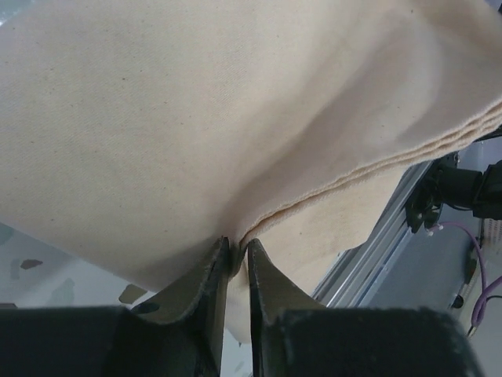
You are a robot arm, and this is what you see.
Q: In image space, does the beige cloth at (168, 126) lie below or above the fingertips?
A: Above
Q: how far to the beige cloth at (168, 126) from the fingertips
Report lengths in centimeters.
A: Roughly 6.5 cm
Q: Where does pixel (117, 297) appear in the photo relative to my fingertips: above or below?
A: Below
